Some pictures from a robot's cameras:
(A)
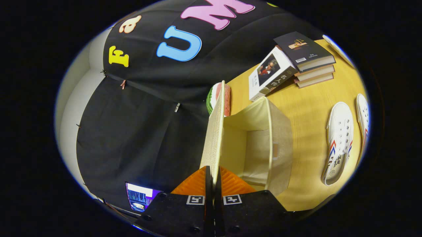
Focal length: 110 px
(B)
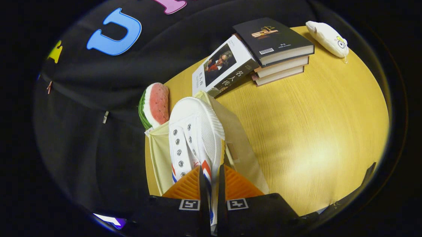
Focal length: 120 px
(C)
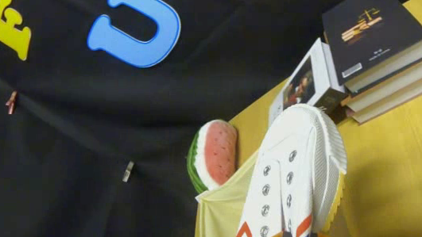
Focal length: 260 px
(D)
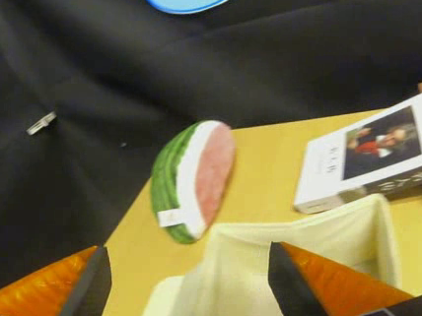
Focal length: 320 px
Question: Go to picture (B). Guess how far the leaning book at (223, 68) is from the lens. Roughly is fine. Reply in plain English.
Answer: It's 33 centimetres away.

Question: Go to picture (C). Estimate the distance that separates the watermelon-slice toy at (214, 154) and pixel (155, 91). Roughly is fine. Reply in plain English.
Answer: About 41 centimetres.

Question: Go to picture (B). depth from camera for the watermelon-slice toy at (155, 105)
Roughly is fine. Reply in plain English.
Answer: Estimated at 48 centimetres.

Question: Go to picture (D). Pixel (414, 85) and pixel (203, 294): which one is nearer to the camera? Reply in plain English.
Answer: It looks like pixel (203, 294) is nearer.

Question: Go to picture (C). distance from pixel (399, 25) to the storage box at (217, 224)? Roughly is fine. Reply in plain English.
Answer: Straight line: 51 centimetres.

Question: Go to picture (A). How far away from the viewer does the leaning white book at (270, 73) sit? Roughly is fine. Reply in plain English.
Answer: Looks like 32 centimetres.

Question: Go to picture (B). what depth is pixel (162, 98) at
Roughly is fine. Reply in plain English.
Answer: Roughly 52 centimetres from the viewpoint.

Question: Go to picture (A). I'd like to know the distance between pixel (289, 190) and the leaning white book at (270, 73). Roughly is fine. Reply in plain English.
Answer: About 46 centimetres apart.

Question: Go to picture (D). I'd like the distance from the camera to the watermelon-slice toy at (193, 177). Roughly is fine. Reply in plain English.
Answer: It's about 60 centimetres away.

